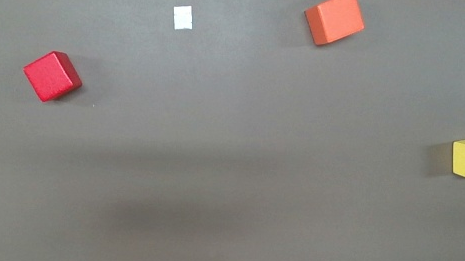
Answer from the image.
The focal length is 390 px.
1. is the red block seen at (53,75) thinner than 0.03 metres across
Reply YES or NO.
NO.
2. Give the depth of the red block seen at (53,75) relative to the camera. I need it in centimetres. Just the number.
48.2
